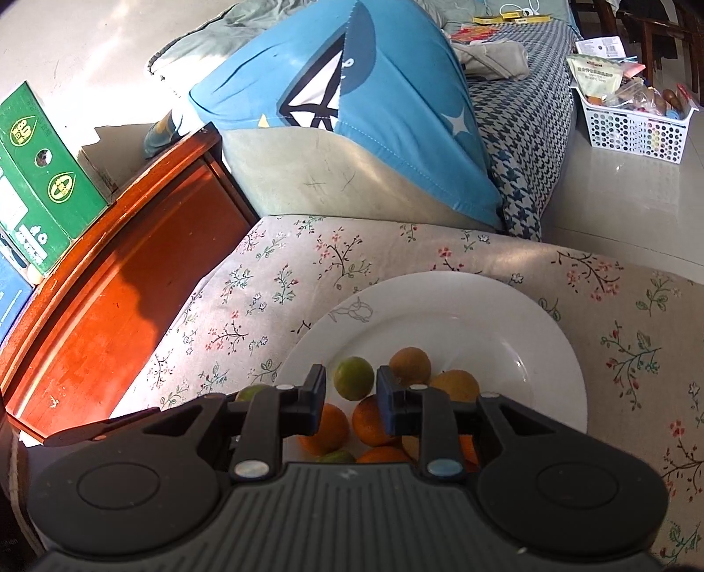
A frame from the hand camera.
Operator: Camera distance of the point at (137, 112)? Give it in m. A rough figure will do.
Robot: Around 0.56 m.
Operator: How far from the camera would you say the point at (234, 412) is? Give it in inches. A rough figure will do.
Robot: 3 in.
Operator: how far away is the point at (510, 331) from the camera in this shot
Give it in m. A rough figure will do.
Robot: 0.18 m.
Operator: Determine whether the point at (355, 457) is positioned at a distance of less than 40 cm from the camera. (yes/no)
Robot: Yes.
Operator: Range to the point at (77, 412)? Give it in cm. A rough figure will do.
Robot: It's roughly 30 cm from the lens.
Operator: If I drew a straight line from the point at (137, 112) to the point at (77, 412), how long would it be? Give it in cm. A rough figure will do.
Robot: Close to 65 cm.
